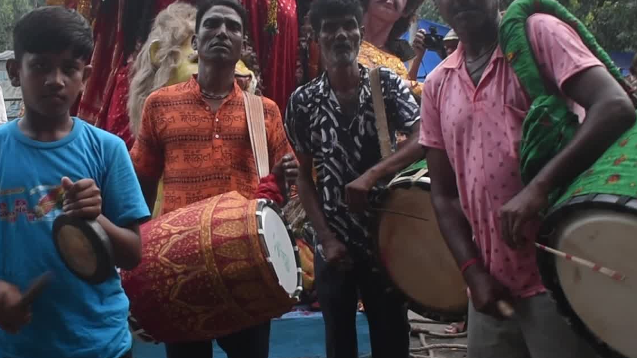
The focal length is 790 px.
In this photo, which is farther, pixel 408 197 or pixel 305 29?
pixel 305 29

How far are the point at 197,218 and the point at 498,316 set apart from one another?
0.97m

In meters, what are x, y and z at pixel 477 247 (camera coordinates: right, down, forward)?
(0.45, 0.19, 2.25)

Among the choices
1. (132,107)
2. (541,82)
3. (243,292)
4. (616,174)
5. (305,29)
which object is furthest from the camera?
(305,29)

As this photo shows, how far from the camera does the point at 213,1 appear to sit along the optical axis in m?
3.08

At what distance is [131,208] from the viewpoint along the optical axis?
6.87 ft

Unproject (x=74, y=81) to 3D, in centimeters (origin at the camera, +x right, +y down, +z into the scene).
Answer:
(-64, -26, 205)

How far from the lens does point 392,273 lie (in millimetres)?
2813

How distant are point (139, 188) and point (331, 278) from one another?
1300 millimetres

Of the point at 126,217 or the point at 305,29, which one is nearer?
the point at 126,217

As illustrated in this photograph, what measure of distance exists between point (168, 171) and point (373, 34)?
218 centimetres

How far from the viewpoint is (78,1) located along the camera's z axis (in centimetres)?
497

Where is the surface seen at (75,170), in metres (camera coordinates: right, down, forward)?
(-0.63, -0.02, 2.03)

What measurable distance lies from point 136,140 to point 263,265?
0.95 meters

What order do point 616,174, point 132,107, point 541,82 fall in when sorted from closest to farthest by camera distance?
point 616,174
point 541,82
point 132,107

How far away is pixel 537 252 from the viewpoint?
1.81 metres

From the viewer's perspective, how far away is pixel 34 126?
2.06 metres

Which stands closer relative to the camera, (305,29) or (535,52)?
(535,52)

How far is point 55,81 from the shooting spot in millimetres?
1984

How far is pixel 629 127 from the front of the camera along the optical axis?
180cm

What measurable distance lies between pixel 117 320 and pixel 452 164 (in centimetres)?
104

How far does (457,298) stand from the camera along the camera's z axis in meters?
2.62

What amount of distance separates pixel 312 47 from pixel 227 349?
2664 millimetres
